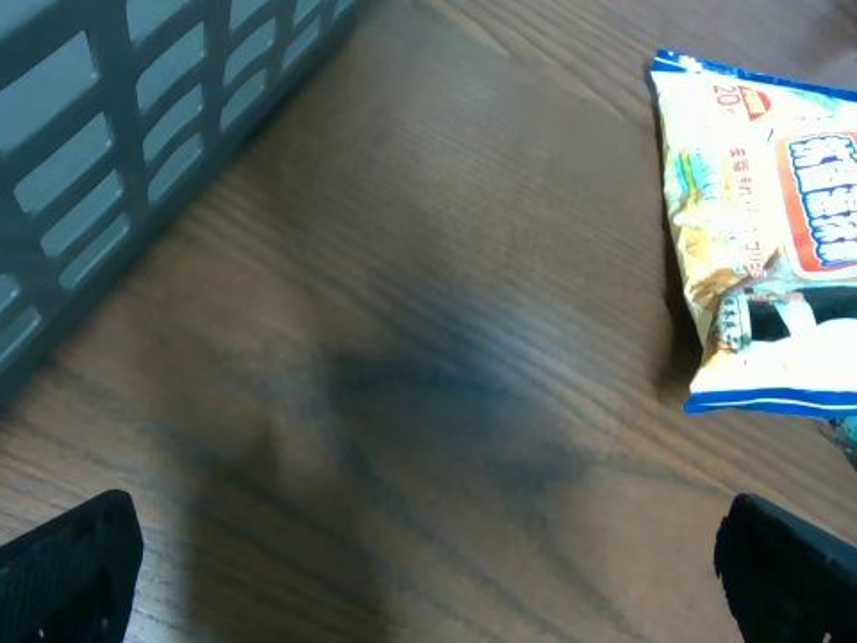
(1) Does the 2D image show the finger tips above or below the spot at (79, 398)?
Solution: Below.
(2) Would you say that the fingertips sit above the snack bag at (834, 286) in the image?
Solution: No.
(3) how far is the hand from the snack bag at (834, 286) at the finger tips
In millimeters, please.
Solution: About 204 mm.
